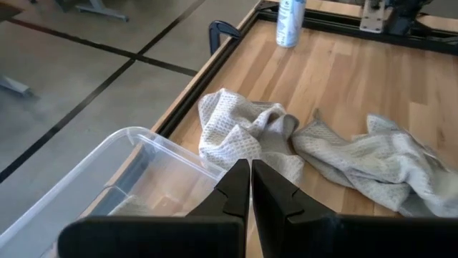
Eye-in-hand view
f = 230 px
the towel at [382, 164] left/right of gripper	right
TCP approach distance the towel at [382, 164] (inches)	8.3
